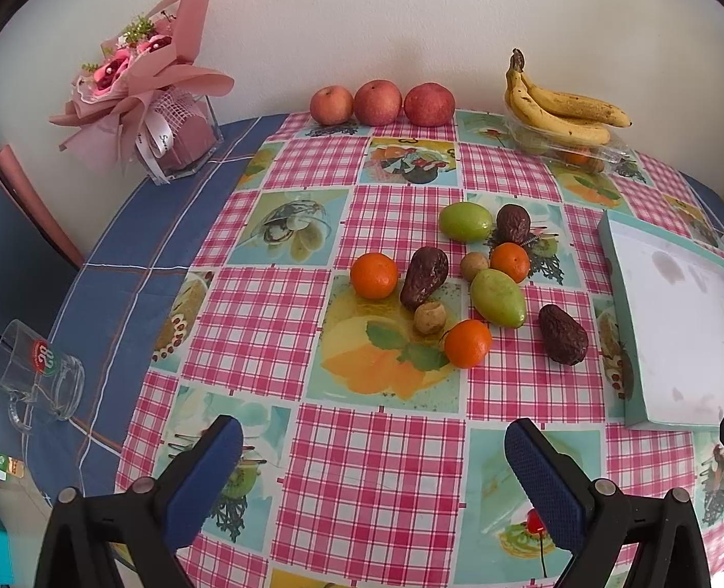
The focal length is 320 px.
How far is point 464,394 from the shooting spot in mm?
213

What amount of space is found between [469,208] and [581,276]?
13.2 cm

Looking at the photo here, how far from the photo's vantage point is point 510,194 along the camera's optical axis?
0.321 m

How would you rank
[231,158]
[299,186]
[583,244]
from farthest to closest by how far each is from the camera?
[231,158]
[299,186]
[583,244]

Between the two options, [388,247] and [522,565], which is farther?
[388,247]

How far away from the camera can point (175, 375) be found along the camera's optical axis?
24.8cm

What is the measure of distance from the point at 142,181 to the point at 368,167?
46.0 cm

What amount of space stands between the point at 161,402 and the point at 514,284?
1.046 feet

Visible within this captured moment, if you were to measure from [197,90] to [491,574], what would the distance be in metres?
0.553

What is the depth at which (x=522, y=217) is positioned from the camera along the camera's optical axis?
0.882 ft

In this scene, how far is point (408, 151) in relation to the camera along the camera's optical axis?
0.383 meters

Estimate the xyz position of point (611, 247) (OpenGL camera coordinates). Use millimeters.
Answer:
(247, 53, -241)

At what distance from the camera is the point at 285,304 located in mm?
276

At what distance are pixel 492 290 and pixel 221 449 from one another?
0.205m

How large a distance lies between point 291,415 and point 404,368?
92 millimetres

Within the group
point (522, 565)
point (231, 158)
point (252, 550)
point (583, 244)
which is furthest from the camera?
point (231, 158)

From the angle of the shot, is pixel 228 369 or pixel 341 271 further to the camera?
pixel 341 271

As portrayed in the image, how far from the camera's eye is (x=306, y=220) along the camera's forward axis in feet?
1.092

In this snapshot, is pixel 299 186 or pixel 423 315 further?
pixel 299 186

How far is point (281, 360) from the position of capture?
9.64 inches

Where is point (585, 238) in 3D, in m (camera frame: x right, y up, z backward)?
(0.245, 0.068, -0.283)

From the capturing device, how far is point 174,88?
1.033ft

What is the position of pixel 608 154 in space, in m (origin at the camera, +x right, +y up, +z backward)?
(0.329, 0.201, -0.300)
